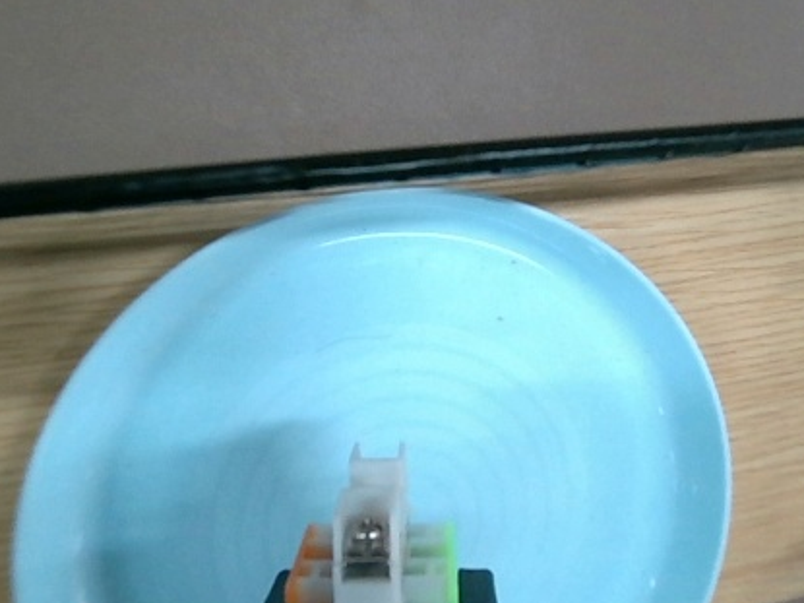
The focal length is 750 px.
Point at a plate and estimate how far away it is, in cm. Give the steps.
Pixel: (471, 330)
Edges: (36, 450), (726, 436)
Size in pixels = sqrt((726 - 36)**2 + (450 - 436)**2) = 690 px
Actual size ~ 21.1 cm
Depth = focal length * actual size / size in pixels = 750 * 21.1 / 690 = 22.9 cm
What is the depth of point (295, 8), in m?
0.325
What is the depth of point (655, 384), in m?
0.252
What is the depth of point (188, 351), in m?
0.215
